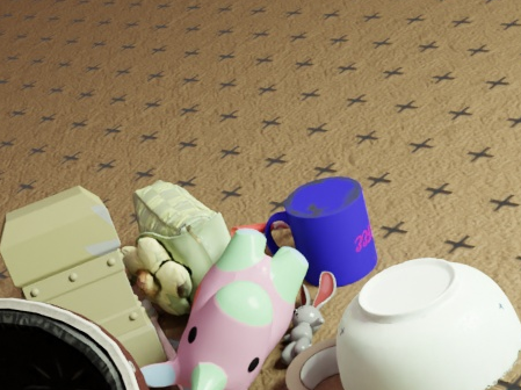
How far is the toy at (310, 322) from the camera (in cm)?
101.6
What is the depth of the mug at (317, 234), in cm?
109.0
